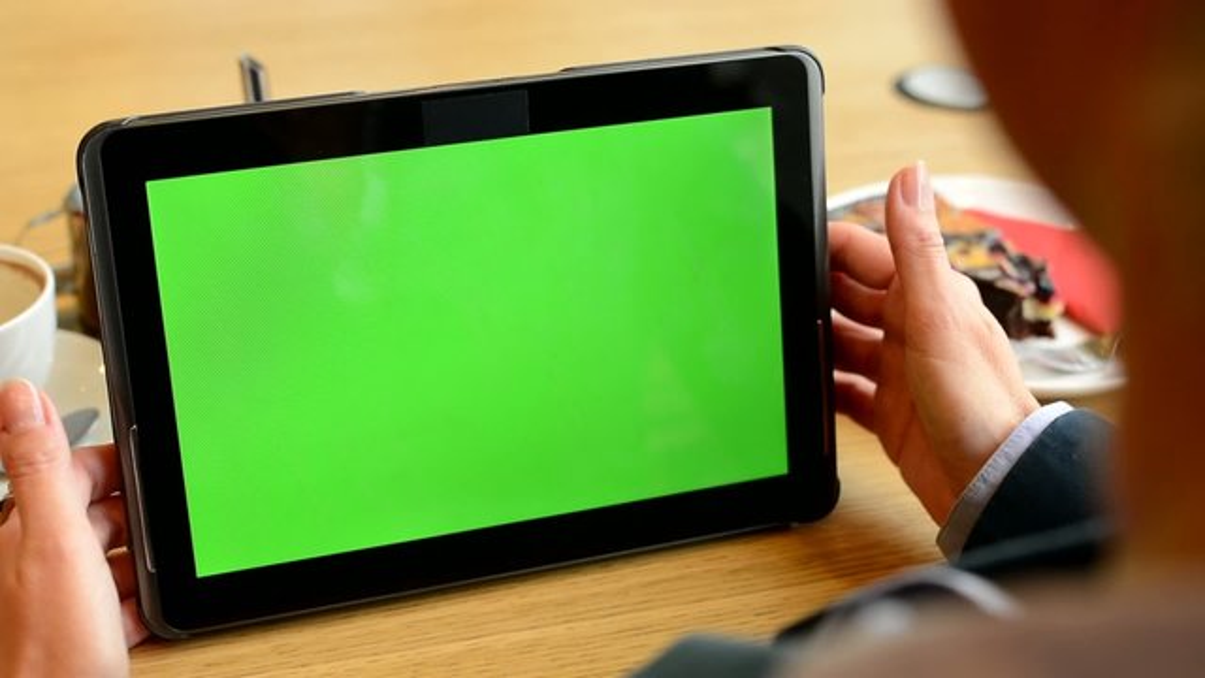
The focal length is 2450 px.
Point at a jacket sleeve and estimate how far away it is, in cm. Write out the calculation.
Position in the image: (1049, 483)
Opposite edges: (964, 552), (1109, 424)
Span in pixels = √((1109 - 964)² + (552 - 424)²) = 193 px
Physical span ≈ 6.9 cm
Depth = focal length · physical span / span in pixels = 2450 · 6.9 / 193 = 87.6 cm
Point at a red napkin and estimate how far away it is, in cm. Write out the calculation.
Position in the image: (1068, 268)
Opposite edges: (964, 209), (1121, 317)
Span in pixels = √((1121 - 964)² + (317 - 209)²) = 191 px
Physical span ≈ 8.2 cm
Depth = focal length · physical span / span in pixels = 2450 · 8.2 / 191 = 105.2 cm
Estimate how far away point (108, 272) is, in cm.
85.1
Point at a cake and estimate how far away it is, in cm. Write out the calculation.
Position in the image: (983, 266)
Opposite edges: (868, 198), (1060, 313)
Span in pixels = √((1060 - 868)² + (313 - 198)²) = 224 px
Physical span ≈ 9.6 cm
Depth = focal length · physical span / span in pixels = 2450 · 9.6 / 224 = 105.0 cm
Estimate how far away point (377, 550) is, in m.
0.889
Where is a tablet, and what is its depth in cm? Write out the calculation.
Position in the image: (464, 326)
Opposite edges: (113, 394), (825, 258)
Span in pixels = √((825 - 113)² + (394 - 258)²) = 725 px
Physical span ≈ 26.3 cm
Depth = focal length · physical span / span in pixels = 2450 · 26.3 / 725 = 88.9 cm
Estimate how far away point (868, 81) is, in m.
1.317
